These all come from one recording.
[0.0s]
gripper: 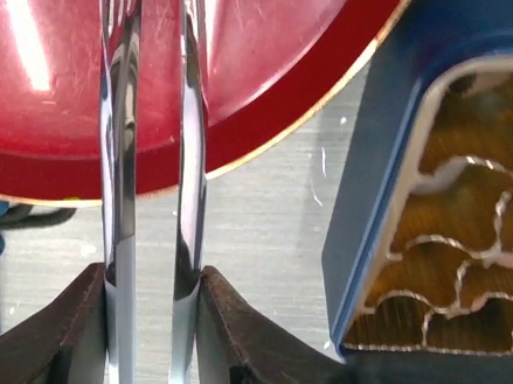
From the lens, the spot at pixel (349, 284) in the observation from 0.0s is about 9 in away.
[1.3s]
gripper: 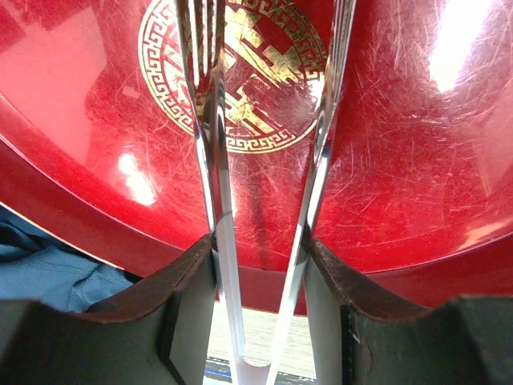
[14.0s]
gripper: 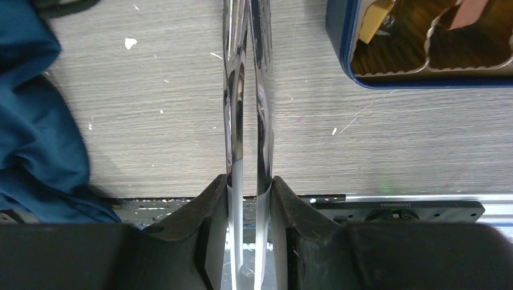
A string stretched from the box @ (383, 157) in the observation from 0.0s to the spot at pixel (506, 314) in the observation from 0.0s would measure 5 in.
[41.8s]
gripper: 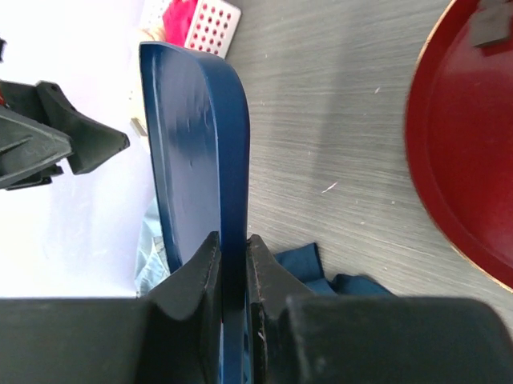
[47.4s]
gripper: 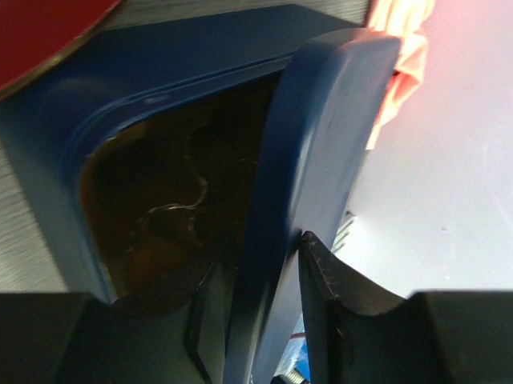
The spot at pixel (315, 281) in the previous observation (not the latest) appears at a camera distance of 16 in.
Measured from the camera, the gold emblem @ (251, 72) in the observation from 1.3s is 5 in away.
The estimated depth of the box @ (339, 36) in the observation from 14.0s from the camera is 5 in.
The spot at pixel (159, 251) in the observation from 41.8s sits 24 in from the camera.
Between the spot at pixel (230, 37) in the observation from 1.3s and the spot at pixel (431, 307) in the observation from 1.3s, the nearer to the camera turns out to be the spot at pixel (230, 37) in the observation from 1.3s.
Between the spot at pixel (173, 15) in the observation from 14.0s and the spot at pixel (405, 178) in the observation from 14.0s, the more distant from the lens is the spot at pixel (405, 178) in the observation from 14.0s.
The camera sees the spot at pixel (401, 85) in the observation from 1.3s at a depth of 4 in.
